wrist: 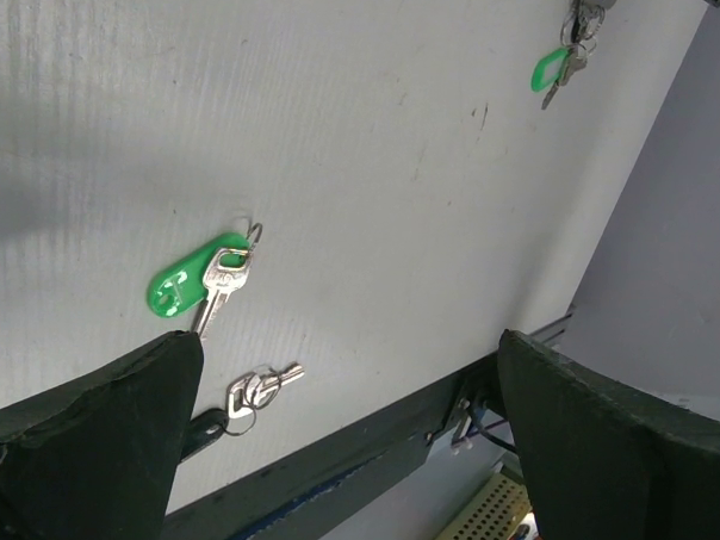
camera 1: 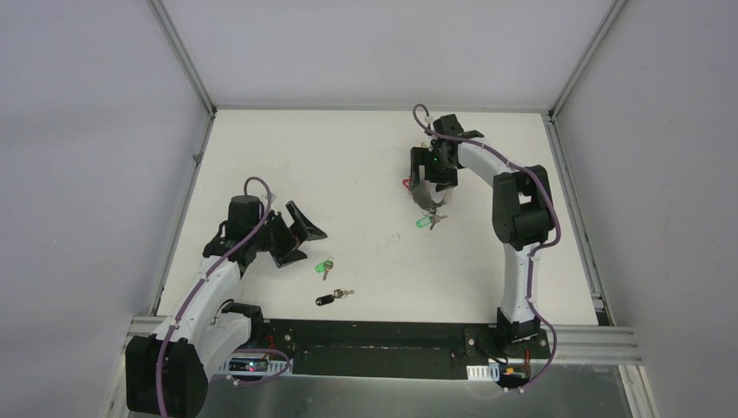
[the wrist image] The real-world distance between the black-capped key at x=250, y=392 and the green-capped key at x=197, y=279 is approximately 3.4 inches.
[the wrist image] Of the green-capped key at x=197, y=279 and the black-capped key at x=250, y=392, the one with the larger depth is the black-capped key.
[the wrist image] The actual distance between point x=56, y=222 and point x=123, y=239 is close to 1.0 inches.
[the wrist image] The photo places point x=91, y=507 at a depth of 3.4 inches.
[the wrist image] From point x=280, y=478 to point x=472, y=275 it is 9.5 inches.
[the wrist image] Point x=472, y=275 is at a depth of 18.5 inches.
